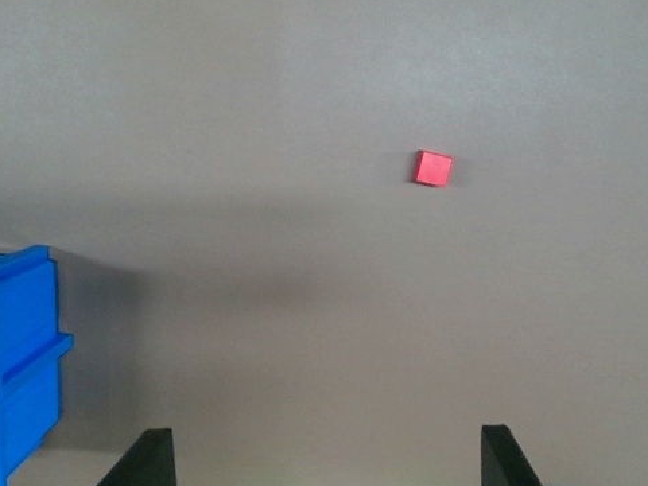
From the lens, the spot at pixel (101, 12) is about 24.1 inches away.
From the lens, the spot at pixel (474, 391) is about 26.7 inches away.
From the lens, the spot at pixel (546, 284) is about 25.2 inches away.
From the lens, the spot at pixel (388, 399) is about 27.2 inches away.
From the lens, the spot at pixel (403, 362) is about 26.7 inches away.
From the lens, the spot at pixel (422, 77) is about 23.5 inches away.
